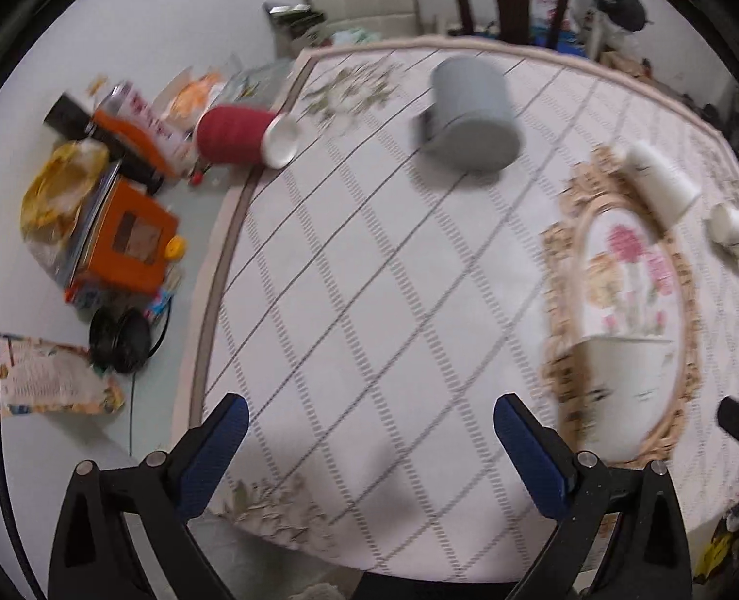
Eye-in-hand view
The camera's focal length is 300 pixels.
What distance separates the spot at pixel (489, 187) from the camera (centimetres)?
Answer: About 27.1cm.
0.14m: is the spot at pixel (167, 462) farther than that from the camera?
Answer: No.
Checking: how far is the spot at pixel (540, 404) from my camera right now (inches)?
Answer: About 8.3in.
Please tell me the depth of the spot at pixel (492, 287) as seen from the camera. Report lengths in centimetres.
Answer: About 24.6cm.
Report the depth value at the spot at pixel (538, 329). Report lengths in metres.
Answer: About 0.228m.
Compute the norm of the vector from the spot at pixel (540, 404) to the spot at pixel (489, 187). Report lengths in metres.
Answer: About 0.212m.
